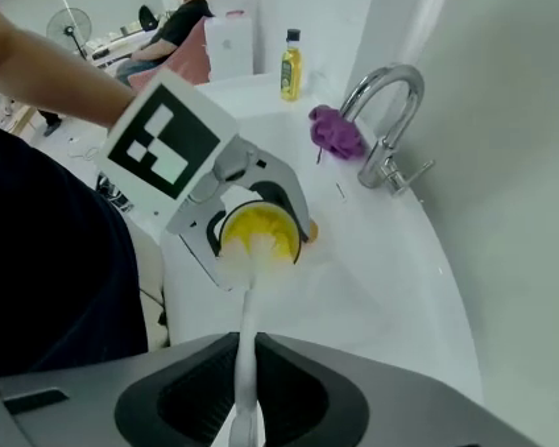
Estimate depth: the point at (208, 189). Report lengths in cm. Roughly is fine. 15cm
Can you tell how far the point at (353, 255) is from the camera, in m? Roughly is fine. 0.42m
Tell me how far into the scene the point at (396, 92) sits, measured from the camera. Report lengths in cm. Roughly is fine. 43cm
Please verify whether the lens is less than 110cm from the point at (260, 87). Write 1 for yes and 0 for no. 1
